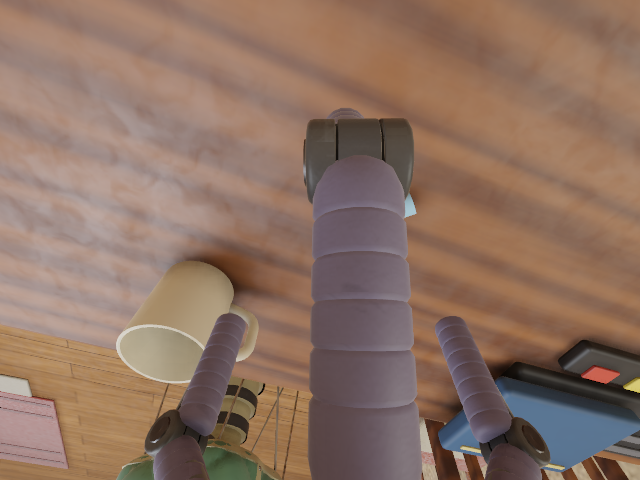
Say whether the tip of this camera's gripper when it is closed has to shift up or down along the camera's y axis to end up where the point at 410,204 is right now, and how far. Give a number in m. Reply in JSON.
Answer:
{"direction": "up", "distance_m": 0.045}

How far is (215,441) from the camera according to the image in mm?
665

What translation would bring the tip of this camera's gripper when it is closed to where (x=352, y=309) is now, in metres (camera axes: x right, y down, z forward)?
(-0.005, -0.006, -0.093)

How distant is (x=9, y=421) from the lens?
6.570 ft

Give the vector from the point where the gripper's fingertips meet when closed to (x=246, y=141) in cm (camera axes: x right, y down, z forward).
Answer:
(-7.2, -9.9, 14.2)

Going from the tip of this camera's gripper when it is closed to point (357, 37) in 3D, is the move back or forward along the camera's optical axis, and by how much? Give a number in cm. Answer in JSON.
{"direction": "forward", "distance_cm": 9.9}

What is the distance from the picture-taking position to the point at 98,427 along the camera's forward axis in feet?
6.743

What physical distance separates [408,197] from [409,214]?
0.62 inches

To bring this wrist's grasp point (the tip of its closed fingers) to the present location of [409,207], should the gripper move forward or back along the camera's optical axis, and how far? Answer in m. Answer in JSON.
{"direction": "forward", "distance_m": 0.149}

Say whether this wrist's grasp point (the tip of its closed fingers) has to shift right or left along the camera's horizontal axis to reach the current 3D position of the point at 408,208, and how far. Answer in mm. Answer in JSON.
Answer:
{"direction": "right", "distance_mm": 70}

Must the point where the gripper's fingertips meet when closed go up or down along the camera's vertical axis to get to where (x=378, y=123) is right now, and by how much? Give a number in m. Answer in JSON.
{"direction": "up", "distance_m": 0.031}

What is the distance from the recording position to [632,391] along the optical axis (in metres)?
0.459

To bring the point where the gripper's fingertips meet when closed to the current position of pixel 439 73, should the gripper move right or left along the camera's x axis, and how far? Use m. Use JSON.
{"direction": "right", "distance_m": 0.083}

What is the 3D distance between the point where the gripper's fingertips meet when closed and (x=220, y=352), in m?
0.058

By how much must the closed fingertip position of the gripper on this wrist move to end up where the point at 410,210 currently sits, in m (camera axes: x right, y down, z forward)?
(0.072, -0.040, 0.151)

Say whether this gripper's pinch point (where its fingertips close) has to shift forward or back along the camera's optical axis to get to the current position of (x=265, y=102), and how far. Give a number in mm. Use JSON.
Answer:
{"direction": "forward", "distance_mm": 124}

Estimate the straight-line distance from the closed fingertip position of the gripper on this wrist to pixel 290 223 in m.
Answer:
0.193

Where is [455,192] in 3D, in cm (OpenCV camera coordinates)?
(12.7, -4.5, 29.4)
